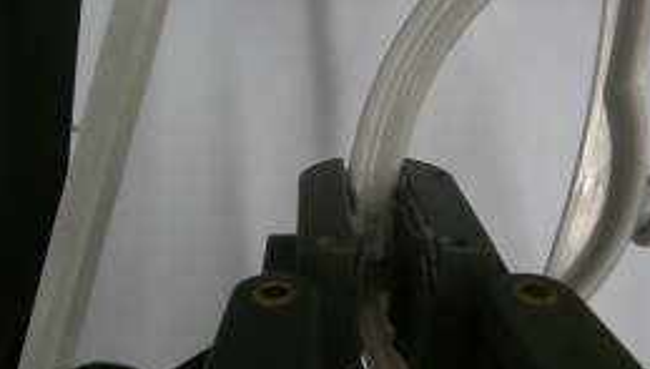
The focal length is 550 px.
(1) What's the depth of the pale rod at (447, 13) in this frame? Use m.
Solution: 0.089m.
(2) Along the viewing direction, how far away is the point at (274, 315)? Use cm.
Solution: 6.5cm.
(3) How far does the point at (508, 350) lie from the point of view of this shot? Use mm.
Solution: 63mm.
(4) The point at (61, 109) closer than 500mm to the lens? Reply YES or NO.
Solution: YES.
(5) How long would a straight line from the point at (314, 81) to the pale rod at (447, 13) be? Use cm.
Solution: 15.1cm.
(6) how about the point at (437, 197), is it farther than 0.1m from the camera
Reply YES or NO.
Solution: NO.
